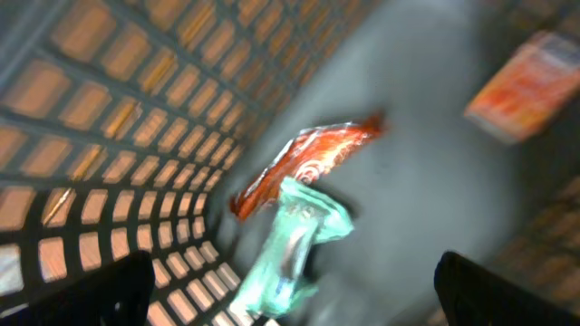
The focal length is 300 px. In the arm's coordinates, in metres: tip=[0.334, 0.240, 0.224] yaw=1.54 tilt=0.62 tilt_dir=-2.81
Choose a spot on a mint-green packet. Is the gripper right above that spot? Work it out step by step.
Mint-green packet: pixel (313, 222)
Where the gripper would land: (339, 224)
Offset right in the image ≈ -0.023 m
Offset up in the image ≈ 0.002 m
Image right, in the arm's axes = (cos(yaw), sin(yaw)) = (cos(1.54), sin(1.54)) = (0.031, 1.000)
Image up, in the arm's axes = (-sin(yaw), cos(yaw)) = (-1.000, 0.031)
Move = offset right × image right + offset up × image up = -0.023 × (0.031, 1.000) + 0.002 × (-1.000, 0.031) = (-0.003, -0.023) m
Target = tip + move = (0.334, 0.240) + (-0.003, -0.023) = (0.331, 0.217) m
Length of the move = √((-0.003)² + (-0.023)²) = 0.023 m
Lined up (within 0.02 m)? 0.023 ≥ 0.02, so no
